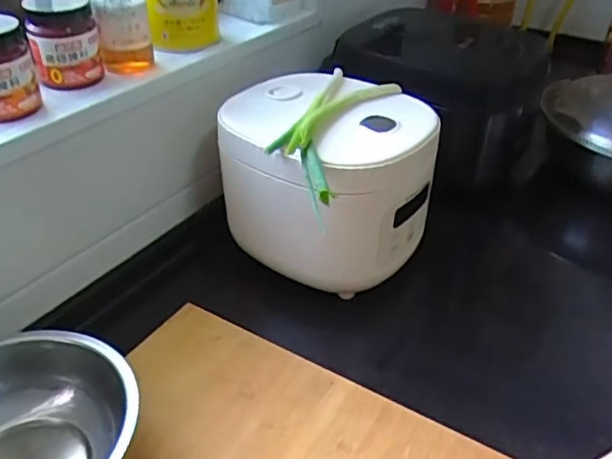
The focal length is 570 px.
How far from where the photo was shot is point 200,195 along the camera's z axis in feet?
2.52

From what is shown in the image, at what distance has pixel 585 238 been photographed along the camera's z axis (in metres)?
0.88

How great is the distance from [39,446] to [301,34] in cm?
61.2

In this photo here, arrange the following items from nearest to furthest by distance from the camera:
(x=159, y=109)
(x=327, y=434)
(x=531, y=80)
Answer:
(x=327, y=434) < (x=159, y=109) < (x=531, y=80)

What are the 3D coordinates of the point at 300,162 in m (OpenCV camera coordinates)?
(-0.005, -0.066, 0.563)

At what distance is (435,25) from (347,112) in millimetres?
369

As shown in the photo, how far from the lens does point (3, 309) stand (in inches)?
24.13

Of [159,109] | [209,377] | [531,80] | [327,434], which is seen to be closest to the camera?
[327,434]

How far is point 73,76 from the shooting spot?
613mm

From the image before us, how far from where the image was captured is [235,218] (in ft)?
2.24

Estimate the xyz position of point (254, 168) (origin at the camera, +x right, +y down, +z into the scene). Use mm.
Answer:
(-54, -65, 608)

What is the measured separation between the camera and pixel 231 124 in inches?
24.51

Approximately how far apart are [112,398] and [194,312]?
145 millimetres

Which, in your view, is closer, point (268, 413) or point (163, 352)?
point (268, 413)

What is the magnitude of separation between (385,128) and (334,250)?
0.466ft

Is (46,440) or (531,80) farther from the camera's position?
(531,80)

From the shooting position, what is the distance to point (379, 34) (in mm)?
854

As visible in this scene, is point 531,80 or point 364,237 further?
point 531,80

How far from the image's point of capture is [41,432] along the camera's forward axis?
0.54 metres

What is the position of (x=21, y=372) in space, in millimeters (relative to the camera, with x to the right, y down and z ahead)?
(-254, 128, 524)

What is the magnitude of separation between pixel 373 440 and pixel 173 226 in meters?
0.39

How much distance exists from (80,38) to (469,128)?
477mm

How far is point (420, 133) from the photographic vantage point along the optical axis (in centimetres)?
60.7
